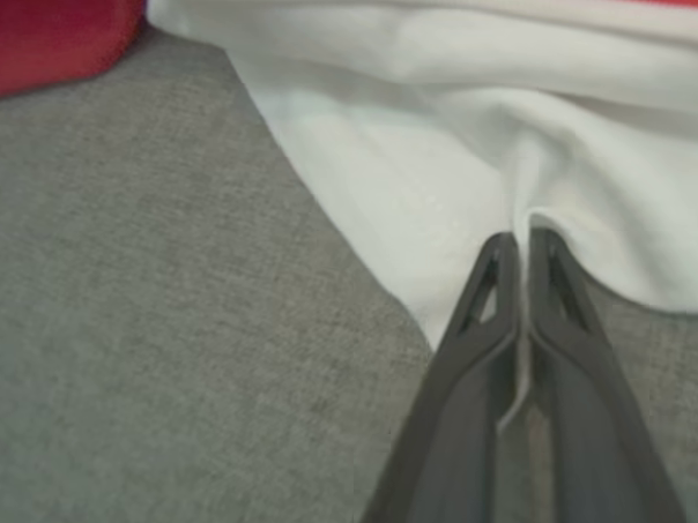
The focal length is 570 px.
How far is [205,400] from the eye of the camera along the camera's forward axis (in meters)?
0.121

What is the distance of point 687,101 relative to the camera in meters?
0.074

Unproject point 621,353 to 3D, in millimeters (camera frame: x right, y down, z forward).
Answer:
(43, 15, 86)

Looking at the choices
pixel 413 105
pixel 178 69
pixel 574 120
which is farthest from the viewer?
pixel 178 69

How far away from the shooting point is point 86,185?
15.1cm

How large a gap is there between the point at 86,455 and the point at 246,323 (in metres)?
0.043

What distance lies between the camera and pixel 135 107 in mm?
150

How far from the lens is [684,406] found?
80 millimetres

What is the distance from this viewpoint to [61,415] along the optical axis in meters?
0.138

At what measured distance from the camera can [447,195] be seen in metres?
0.105

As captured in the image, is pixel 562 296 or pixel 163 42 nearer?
pixel 562 296

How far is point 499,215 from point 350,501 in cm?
5.5

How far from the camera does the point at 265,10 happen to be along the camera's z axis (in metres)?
0.096

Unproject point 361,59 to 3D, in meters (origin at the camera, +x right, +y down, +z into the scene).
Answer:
(0.002, -0.035, 0.098)

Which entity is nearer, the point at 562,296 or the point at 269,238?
the point at 562,296

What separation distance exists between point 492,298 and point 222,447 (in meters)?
0.059

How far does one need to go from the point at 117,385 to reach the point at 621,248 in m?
0.103

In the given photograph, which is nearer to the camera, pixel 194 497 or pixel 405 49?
pixel 405 49

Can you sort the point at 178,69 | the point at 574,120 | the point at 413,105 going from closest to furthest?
1. the point at 574,120
2. the point at 413,105
3. the point at 178,69

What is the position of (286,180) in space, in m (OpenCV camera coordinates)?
(-0.012, -0.017, 0.124)

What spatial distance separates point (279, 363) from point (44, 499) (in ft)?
0.194

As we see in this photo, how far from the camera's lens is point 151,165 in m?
0.143

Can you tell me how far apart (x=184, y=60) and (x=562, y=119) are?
0.099 metres
